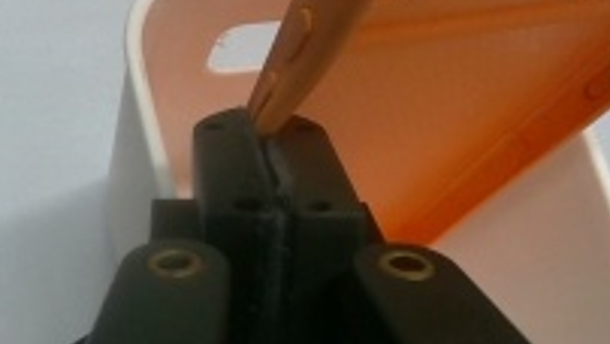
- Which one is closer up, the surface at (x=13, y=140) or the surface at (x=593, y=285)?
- The surface at (x=593, y=285)
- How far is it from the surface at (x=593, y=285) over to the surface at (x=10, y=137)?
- 165 millimeters
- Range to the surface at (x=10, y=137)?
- 196 millimeters
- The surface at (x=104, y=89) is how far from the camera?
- 214 millimeters
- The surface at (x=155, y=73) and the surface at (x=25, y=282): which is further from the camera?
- The surface at (x=25, y=282)
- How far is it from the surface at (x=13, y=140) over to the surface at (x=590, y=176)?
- 159 millimeters
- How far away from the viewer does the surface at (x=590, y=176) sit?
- 151 millimeters
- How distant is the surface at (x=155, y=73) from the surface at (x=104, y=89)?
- 72 millimeters
